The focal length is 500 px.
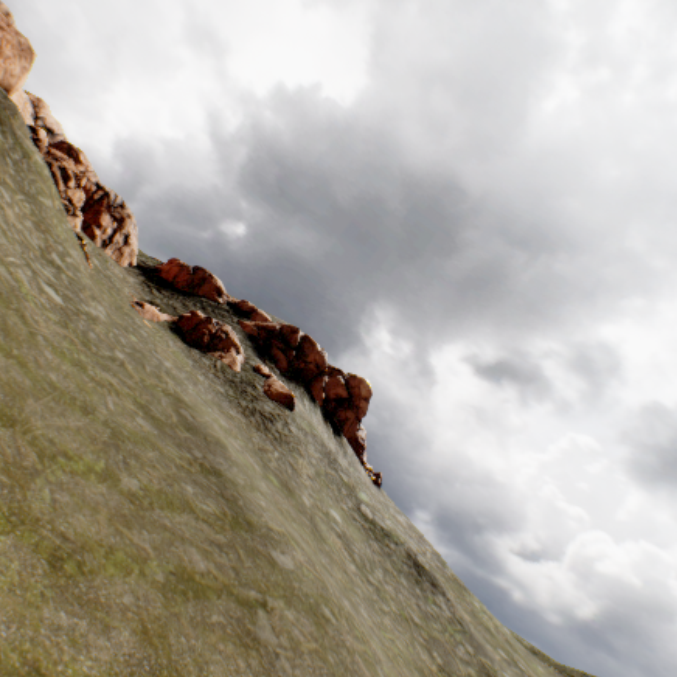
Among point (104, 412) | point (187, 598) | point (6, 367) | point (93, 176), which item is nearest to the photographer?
point (187, 598)

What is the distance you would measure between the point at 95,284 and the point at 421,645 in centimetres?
2725

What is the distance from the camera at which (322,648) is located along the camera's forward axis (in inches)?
609

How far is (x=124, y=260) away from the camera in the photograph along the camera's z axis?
156 ft

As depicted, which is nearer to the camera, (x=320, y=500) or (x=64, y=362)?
(x=64, y=362)

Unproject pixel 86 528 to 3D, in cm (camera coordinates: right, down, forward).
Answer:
(-562, 413, 1178)

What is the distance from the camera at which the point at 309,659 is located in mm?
14452

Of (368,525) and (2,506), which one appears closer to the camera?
(2,506)

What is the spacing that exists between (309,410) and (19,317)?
33.3 meters

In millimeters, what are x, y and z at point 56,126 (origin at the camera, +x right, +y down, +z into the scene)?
(-42125, -31842, 71218)

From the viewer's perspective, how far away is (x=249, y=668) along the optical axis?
1234 centimetres

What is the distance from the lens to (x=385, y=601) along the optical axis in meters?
28.3

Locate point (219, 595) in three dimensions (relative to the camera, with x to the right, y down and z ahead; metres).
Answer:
(-3.08, 6.52, 13.90)

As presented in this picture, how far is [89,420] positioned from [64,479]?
3.94 meters

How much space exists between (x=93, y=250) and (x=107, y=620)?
1408 inches

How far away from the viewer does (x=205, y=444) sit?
23.0 m

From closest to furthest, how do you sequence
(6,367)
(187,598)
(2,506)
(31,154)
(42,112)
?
1. (2,506)
2. (187,598)
3. (6,367)
4. (31,154)
5. (42,112)

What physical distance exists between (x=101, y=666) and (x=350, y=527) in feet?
82.2

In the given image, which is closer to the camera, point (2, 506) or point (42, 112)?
point (2, 506)

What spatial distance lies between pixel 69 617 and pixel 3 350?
8.27m

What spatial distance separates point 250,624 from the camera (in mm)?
13856

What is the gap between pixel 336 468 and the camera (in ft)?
131

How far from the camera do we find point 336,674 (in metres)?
14.9
